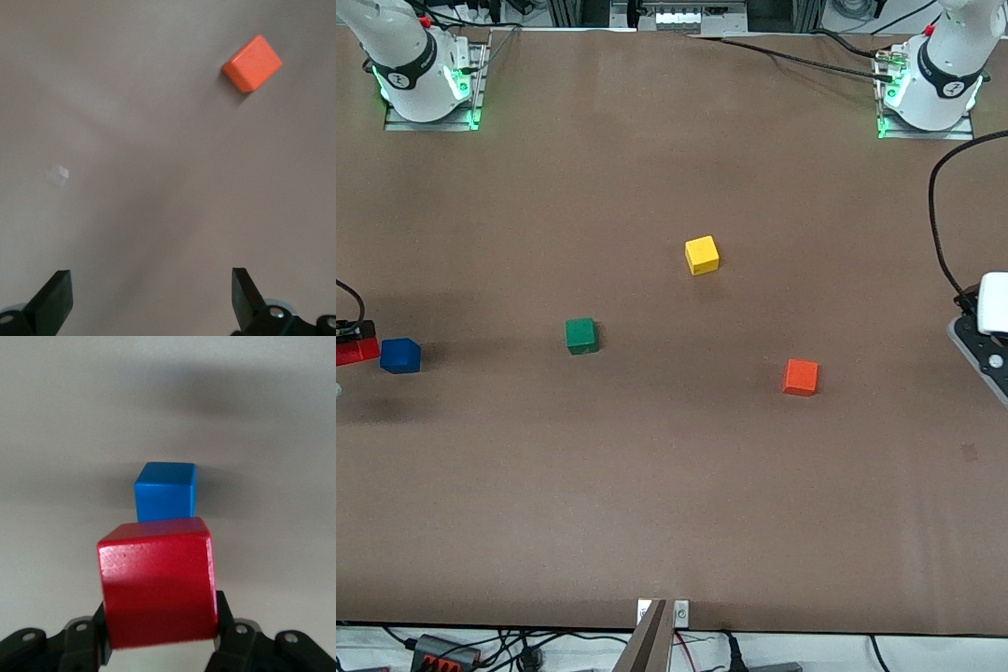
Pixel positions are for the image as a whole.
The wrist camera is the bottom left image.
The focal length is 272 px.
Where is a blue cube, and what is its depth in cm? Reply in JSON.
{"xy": [166, 492], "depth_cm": 22.6}
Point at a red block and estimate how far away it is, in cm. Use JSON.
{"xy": [157, 581], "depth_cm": 12.0}
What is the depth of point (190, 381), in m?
0.227
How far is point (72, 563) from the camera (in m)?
0.339
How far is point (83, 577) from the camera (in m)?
0.350
